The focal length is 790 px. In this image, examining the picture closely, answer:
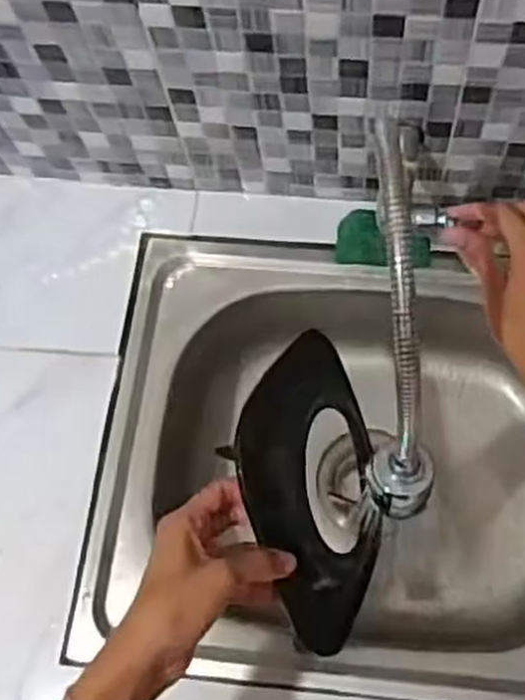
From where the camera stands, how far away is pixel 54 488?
735mm

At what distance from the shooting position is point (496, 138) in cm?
66.2

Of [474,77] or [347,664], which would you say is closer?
[474,77]

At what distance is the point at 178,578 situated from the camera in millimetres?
487

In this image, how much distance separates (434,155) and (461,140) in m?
0.029

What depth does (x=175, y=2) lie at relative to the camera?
55.6 centimetres

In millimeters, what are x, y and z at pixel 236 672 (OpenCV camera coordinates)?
(-20, 264, 674)

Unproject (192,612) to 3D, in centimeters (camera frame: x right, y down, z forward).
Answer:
(-4.0, 15.4, 48.2)

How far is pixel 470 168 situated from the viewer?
702mm

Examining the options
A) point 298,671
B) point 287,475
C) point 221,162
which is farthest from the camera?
point 221,162

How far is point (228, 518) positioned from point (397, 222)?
24.4cm

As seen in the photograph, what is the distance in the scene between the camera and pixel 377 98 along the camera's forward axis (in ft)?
2.074

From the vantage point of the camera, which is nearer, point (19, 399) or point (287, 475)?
point (287, 475)

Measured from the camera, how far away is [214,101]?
66.8 cm

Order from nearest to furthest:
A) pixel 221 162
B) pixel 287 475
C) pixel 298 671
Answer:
pixel 287 475, pixel 298 671, pixel 221 162

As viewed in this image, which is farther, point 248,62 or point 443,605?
point 443,605

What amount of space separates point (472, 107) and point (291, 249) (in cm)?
26.3

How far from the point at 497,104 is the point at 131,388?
41.8 cm

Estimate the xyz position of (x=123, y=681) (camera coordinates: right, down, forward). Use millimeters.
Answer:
(-77, 184, 460)

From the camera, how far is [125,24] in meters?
0.586

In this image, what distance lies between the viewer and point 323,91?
63.4 cm

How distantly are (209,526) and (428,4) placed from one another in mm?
387

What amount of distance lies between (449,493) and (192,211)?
15.70 inches
